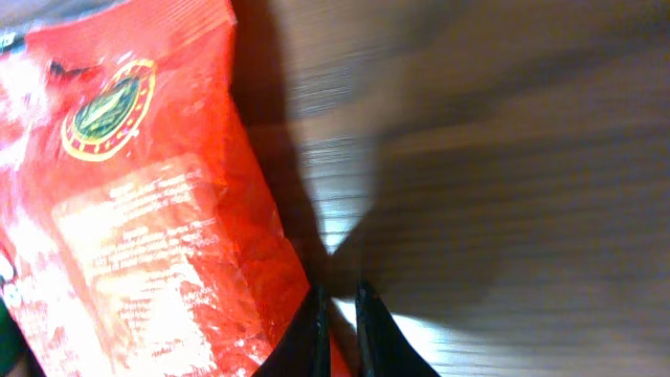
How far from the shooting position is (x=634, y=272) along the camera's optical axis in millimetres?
75

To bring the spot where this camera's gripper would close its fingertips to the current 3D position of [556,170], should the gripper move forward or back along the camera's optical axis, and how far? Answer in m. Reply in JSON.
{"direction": "back", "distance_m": 0.020}

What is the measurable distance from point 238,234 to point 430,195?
0.166 ft

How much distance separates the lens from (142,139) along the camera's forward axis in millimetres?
93

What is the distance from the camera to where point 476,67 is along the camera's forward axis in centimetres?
7.5

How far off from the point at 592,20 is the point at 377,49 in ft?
0.142

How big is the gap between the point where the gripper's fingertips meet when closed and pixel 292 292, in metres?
0.012

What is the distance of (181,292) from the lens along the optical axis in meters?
0.096

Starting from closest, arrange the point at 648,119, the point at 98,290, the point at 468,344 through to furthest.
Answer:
1. the point at 648,119
2. the point at 468,344
3. the point at 98,290

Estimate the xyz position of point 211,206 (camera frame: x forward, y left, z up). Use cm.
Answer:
(8.8, 3.1, -0.5)

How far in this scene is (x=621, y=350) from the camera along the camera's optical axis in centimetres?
8.0

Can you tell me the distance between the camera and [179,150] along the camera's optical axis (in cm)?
8.9

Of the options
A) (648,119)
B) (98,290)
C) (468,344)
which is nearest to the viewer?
(648,119)

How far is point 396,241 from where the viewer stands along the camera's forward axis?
9.0cm

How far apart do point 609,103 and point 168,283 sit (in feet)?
0.385

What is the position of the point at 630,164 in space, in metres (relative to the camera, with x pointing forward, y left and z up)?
(0.071, -0.063, 0.005)

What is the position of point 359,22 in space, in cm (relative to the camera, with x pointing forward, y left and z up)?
(8.1, -0.7, 3.9)

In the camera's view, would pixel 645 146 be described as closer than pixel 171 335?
Yes

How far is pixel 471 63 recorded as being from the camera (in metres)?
0.076

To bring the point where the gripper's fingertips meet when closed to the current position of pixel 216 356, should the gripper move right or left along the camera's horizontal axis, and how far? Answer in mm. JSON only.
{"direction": "left", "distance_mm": 33}

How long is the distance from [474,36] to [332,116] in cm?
3.7

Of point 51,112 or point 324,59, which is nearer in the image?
point 324,59

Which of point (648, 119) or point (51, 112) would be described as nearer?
point (648, 119)

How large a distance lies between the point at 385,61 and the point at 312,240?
0.052 metres

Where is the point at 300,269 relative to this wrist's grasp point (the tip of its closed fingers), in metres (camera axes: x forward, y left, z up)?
(0.005, 0.009, 0.011)

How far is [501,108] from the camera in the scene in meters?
0.076

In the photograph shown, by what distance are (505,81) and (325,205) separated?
2.09 inches
